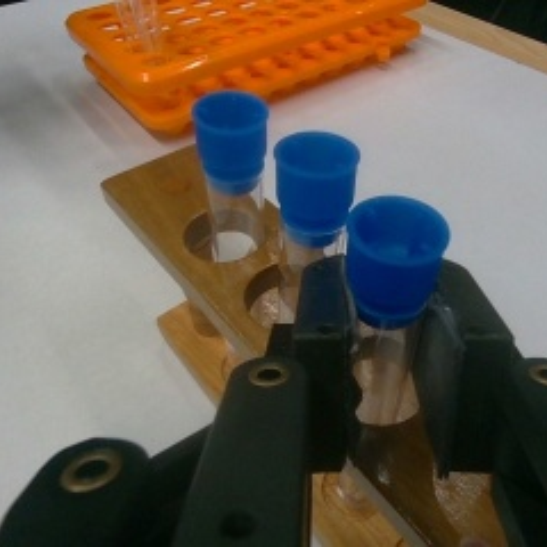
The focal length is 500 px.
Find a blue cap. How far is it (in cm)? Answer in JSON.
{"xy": [395, 270], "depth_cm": 7.2}
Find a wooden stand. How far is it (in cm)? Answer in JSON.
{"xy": [418, 509], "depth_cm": 7.3}
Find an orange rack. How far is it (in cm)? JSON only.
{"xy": [260, 46], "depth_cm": 31.2}
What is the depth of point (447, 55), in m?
0.405
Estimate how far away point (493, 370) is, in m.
0.074
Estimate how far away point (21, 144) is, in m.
0.317
